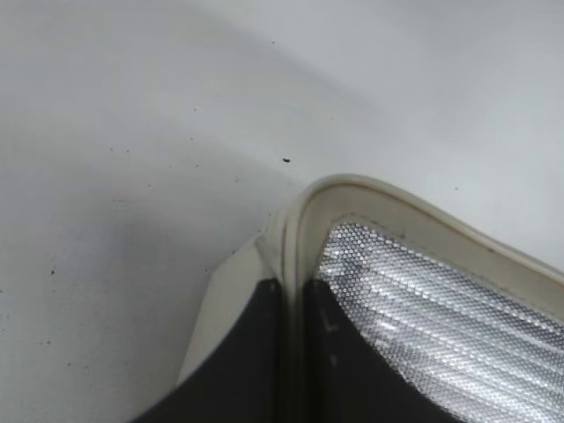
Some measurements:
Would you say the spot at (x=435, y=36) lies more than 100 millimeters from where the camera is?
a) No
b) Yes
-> b
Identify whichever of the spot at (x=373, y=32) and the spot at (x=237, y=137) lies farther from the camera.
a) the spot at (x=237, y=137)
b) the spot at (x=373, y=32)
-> b
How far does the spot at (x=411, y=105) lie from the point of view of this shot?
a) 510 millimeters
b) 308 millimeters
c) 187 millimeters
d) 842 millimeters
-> b
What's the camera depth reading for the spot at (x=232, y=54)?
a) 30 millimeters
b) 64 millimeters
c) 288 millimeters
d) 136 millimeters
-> c
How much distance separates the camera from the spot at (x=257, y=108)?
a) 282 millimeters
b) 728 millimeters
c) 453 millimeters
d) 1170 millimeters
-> a
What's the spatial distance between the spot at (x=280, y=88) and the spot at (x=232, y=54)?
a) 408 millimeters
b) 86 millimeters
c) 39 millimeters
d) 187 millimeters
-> c
